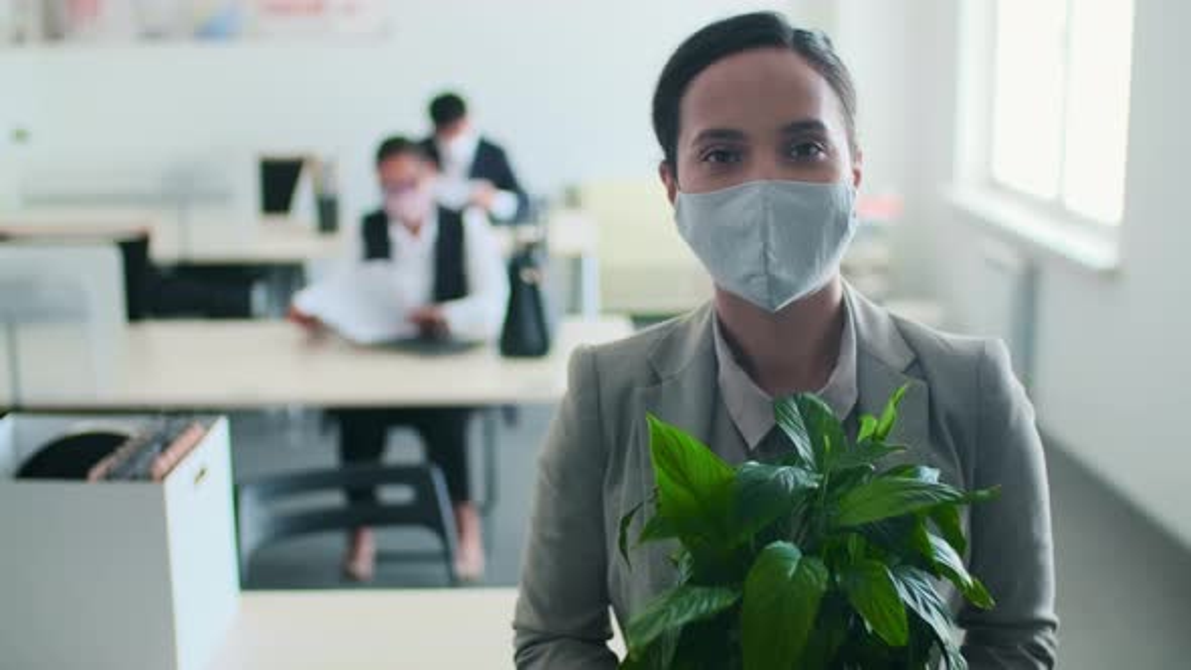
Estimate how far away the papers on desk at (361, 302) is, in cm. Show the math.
Edge pixels: (292, 304), (412, 304)
Real size ≈ 34.3 cm
Size in pixels = 412 - 292 = 120 px
Focal length ≈ 1400 px
Depth = focal length · real size / size in pixels = 1400 · 34.3 / 120 = 400.2 cm
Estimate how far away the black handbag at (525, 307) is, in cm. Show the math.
Edge pixels: (526, 243), (526, 358)
Real size ≈ 31.0 cm
Size in pixels = 358 - 243 = 115 px
Depth = focal length · real size / size in pixels = 1400 · 31.0 / 115 = 377.4 cm
